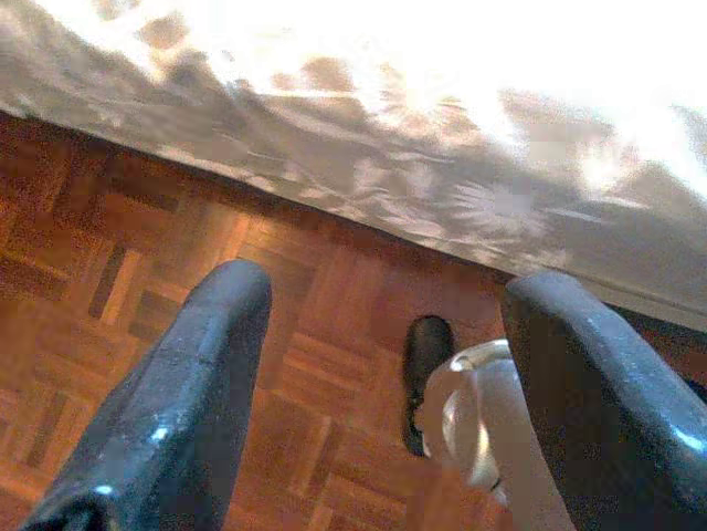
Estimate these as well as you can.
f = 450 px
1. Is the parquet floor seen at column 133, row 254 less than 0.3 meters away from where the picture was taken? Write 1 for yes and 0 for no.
0
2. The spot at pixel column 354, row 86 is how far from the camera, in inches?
11.0 inches
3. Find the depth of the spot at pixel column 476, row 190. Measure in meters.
0.340 meters
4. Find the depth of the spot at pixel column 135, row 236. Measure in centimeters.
71.4 centimeters
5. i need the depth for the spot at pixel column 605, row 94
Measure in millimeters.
241 millimeters
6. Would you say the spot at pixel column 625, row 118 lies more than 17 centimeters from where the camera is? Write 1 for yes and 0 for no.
1
